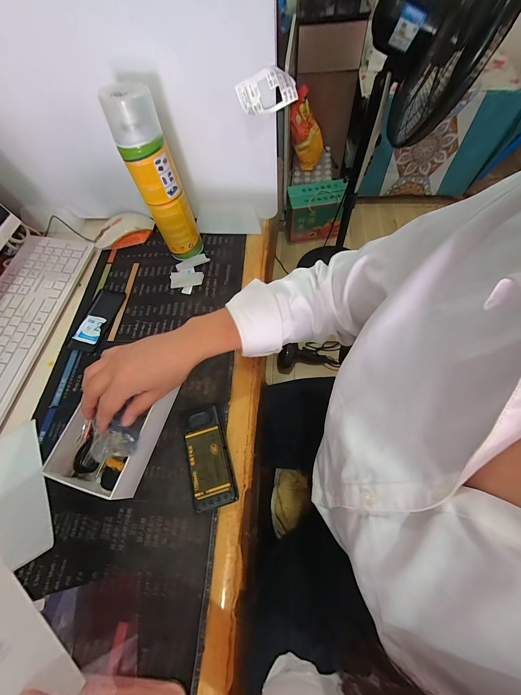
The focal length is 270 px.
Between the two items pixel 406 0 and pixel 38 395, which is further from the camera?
pixel 406 0

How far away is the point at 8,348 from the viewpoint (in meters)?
0.431

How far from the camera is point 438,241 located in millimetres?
214

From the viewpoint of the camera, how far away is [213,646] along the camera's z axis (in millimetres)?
275

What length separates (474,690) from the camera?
6.48 inches

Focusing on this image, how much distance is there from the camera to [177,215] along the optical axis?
436 mm

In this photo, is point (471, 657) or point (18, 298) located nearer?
point (471, 657)

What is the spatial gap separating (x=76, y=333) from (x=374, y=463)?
48.6 cm

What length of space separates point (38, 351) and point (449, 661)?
0.584 metres

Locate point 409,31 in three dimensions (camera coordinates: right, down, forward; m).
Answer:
(0.346, -0.732, 0.623)

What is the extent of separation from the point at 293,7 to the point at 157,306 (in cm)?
148.8

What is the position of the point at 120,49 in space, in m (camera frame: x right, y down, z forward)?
(-0.216, -0.458, 0.414)

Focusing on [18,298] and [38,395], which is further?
[18,298]

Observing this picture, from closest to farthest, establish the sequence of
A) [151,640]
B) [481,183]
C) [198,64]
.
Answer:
[151,640]
[198,64]
[481,183]

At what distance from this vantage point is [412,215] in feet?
5.366

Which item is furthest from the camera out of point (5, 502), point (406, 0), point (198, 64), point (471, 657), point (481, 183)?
point (481, 183)

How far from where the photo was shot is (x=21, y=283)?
0.486 meters

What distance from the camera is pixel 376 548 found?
9.09 inches

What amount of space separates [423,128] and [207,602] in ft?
3.378

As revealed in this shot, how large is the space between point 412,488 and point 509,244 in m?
0.194

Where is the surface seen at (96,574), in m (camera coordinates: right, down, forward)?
(-0.188, 0.261, 0.308)

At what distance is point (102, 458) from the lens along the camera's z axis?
303 mm

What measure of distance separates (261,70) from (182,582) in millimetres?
621
